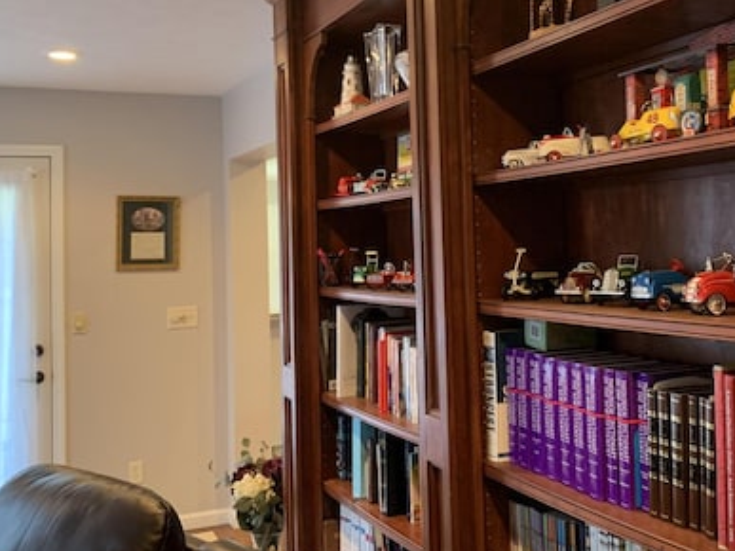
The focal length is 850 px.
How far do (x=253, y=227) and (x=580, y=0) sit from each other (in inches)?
123

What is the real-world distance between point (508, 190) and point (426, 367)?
17.8 inches

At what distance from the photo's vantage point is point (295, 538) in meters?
2.96

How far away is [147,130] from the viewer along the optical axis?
476 centimetres

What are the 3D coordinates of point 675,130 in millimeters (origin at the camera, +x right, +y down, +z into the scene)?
(524, -247, 1397)

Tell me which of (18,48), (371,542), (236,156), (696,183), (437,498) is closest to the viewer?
(696,183)

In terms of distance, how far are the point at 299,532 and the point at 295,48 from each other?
1615 mm

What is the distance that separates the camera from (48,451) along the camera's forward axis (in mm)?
4656

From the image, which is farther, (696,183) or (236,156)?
(236,156)

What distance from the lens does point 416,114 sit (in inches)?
78.6

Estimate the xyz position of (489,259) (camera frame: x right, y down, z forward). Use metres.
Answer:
(0.28, -0.04, 1.91)

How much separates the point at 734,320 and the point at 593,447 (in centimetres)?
47

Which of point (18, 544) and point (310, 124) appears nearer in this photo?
point (18, 544)

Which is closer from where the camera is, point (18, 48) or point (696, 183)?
point (696, 183)

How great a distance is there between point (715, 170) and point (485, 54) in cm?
59

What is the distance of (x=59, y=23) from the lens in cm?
324

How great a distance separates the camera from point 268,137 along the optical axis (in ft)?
13.5

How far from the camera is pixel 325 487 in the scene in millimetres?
2866

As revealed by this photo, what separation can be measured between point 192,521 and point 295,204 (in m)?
2.72

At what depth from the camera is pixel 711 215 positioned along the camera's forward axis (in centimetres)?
160

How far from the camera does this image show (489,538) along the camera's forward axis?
192 centimetres

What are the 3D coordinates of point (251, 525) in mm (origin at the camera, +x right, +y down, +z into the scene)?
(-403, 879, 3133)

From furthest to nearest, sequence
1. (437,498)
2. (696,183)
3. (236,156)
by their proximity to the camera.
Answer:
(236,156), (437,498), (696,183)
